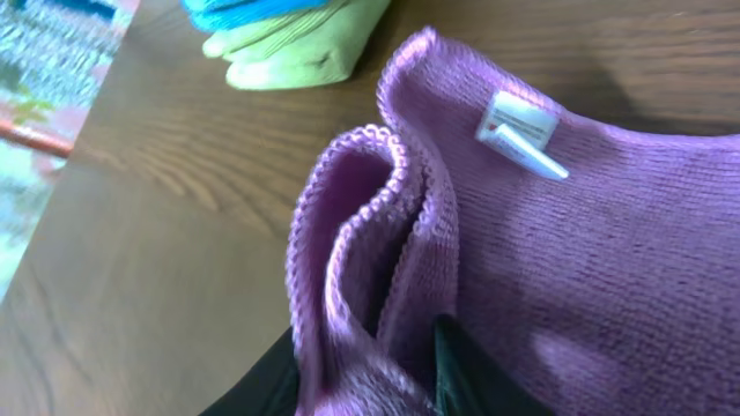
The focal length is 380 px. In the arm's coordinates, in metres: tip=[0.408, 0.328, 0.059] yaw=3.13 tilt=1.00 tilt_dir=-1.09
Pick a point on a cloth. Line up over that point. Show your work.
Cloth: at (579, 267)
Spot straight below the gripper: (365, 343)
Offset right in the image ~ 0.045 m
Offset up in the image ~ 0.025 m
Image right, in the arm's axes = (cos(yaw), sin(yaw)) = (cos(3.13), sin(3.13)) = (-1.000, 0.012)
Image up, in the arm's axes = (-sin(yaw), cos(yaw)) = (-0.012, -1.000)
Move = offset right * image right + offset up * image up = 0.045 * (-1.000, 0.012) + 0.025 * (-0.012, -1.000) = (-0.045, -0.024) m
Goal = tip + move = (0.408, 0.328) + (-0.045, -0.024) = (0.363, 0.304) m
Length of the move = sqrt((-0.045)**2 + (-0.024)**2) = 0.051 m
Lined up before the move (within 0.02 m)? 0.051 >= 0.02, so no
